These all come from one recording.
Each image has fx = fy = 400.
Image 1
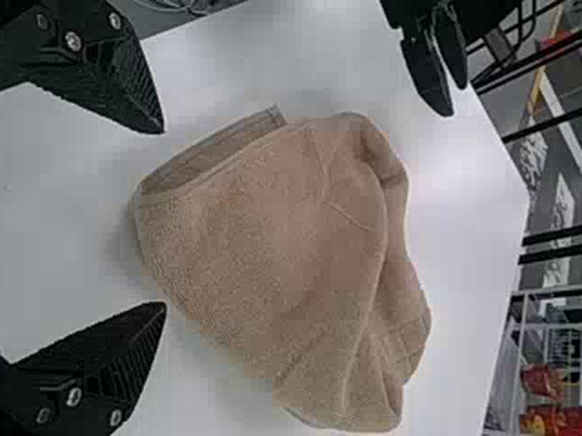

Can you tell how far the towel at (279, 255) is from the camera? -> 32.1 cm
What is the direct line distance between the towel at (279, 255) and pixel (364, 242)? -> 8.4 cm
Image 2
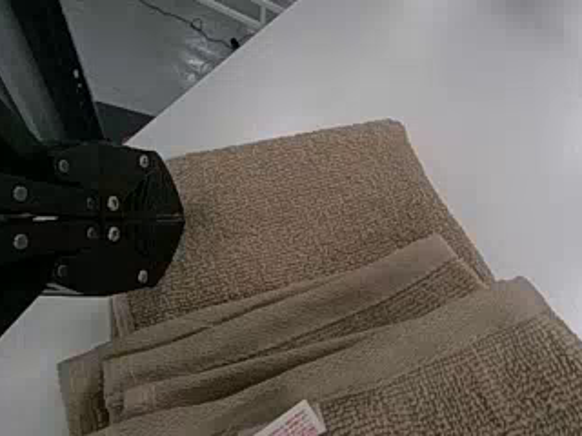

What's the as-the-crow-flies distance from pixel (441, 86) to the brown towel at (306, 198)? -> 17.4 cm
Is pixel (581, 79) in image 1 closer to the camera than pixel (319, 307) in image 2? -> No
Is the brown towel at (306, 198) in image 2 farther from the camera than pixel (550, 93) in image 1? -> No
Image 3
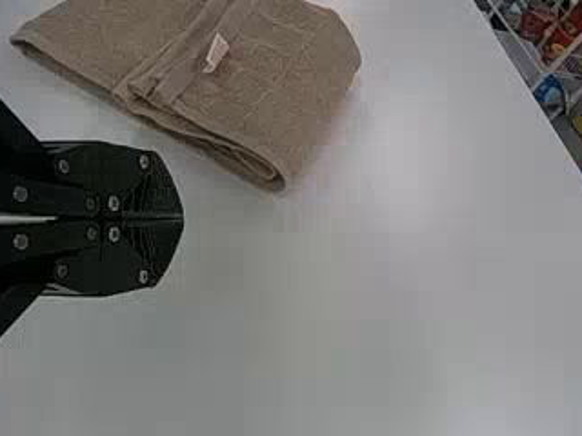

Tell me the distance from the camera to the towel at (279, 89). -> 32.4 cm
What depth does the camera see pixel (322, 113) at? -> 33.0 cm
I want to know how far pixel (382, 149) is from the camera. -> 37.5 cm
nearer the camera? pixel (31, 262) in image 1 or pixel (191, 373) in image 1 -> Pixel (31, 262) in image 1
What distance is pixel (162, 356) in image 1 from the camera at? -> 28.3 cm
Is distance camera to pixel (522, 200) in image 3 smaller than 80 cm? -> Yes
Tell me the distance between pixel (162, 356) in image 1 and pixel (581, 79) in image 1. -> 693.8 cm
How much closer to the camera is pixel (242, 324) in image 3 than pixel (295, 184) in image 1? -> 9.5 cm
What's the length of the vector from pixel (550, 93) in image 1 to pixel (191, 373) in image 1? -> 561.6 cm
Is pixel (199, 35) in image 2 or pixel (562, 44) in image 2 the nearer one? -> Pixel (562, 44) in image 2
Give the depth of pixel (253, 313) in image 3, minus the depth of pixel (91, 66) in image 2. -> -125.1 cm
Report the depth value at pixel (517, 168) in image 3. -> 41.3 cm
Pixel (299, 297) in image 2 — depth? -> 18.9 cm
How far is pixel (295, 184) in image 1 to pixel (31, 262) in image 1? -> 20.0 cm
